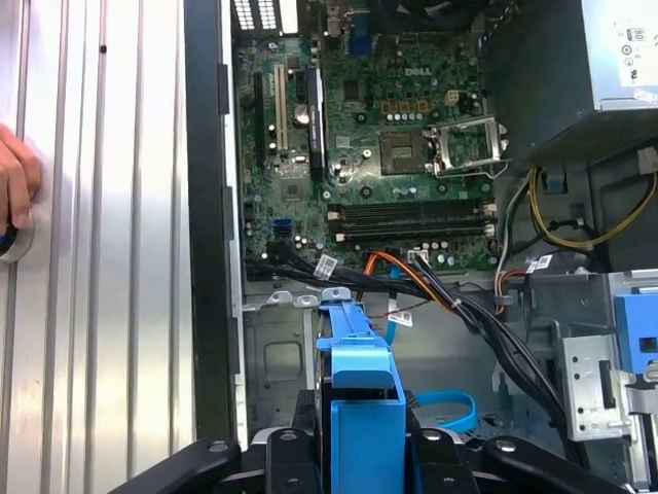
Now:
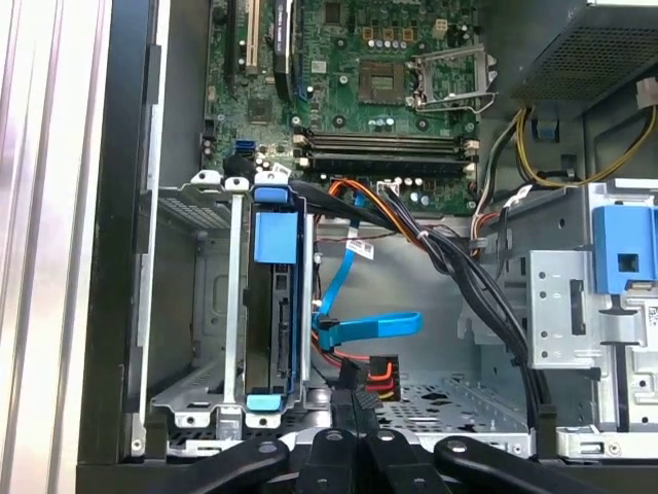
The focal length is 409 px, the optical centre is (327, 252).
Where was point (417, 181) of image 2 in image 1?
[443, 244]
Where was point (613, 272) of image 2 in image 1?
[636, 354]
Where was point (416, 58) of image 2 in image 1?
[432, 127]
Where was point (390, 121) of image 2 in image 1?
[413, 190]
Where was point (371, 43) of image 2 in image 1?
[390, 117]
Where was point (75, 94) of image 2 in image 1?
[117, 182]
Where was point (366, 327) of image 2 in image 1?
hidden
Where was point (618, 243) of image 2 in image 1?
[638, 329]
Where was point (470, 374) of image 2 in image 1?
[502, 413]
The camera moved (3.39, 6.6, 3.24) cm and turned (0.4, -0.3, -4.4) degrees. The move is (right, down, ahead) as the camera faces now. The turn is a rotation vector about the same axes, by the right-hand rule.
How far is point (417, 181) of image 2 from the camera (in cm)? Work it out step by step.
Match in image 1: (443, 244)
Lens distortion: small
With the camera's turn undone = (443, 244) rotated by (-0.4, 0.3, 4.4) degrees = (445, 256)
Disparity in y = 256 - 181 = 75 px
Pixels from centre = 256 - 252 = 4 px
Depth = (focal length · move down - pixels from centre · move ahead) / disparity = (409 · 6.6 - 4 · 3.24) / 75 = (2699.4 - 12.96) / 75 = 2686.44 / 75 = 35.8 cm
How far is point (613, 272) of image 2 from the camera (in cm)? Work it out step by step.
Match in image 1: (636, 354)
Lens distortion: small
With the camera's turn undone = (636, 354) rotated by (-0.4, 0.3, 4.4) degrees = (631, 381)
Disparity in y = 381 - 272 = 109 px
Pixels from centre = 381 - 252 = 129 px
Depth = (focal length · move down - pixels from centre · move ahead) / disparity = (409 · 6.6 - 129 · 3.24) / 109 = (2699.4 - 417.96) / 109 = 2281.44 / 109 = 20.9 cm
